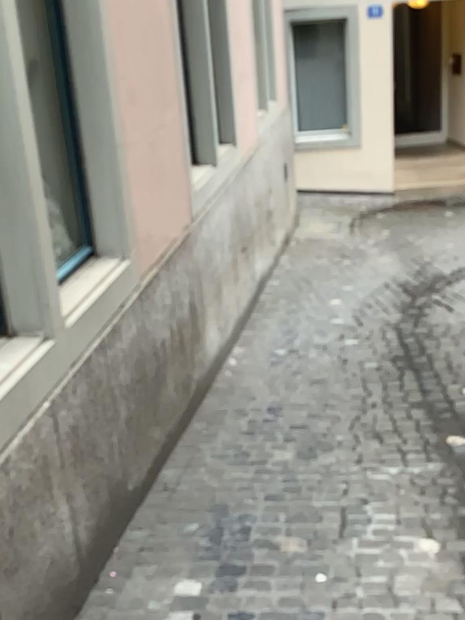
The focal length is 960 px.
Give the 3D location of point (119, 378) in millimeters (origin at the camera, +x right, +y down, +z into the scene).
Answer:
(-437, 269, 3737)

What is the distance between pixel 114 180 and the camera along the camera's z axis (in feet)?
13.3

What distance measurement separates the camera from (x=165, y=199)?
4.79 m

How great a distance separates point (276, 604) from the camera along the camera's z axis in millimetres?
3080

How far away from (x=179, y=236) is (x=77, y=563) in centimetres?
210

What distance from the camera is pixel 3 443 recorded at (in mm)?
2605

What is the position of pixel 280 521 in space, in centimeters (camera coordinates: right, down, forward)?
(19, 83, 372)

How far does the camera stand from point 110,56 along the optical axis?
401cm

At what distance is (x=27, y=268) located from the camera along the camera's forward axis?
307 centimetres

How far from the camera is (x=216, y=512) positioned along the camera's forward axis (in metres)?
3.85

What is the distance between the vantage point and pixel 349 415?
15.9ft

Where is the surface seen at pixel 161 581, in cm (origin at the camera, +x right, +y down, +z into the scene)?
(-25, 94, 329)

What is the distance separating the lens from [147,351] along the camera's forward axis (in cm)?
420
